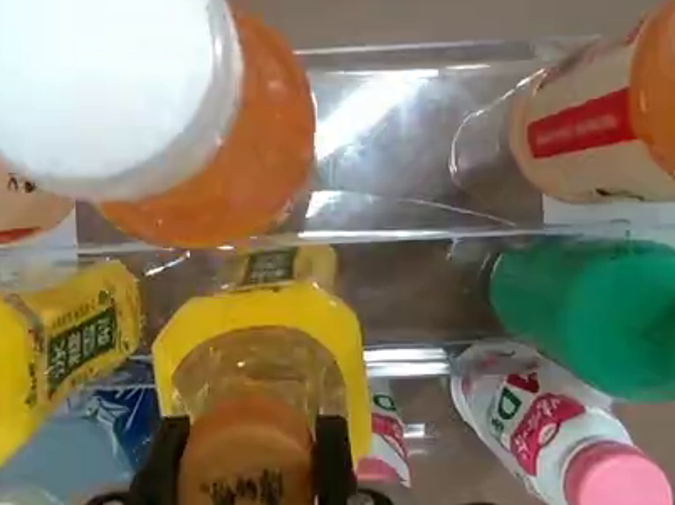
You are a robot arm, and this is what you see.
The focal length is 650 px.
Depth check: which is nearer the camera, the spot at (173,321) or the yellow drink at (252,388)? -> The yellow drink at (252,388) is nearer.
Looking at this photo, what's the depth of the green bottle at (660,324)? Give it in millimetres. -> Somewhere near 228 millimetres.
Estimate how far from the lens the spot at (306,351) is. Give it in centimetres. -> 17.1 centimetres or so.
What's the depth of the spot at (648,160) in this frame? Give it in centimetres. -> Roughly 18.6 centimetres.
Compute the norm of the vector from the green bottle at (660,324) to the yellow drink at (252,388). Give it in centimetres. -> The distance is about 15.1 centimetres.
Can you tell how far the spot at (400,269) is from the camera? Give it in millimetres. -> Depth: 403 millimetres.
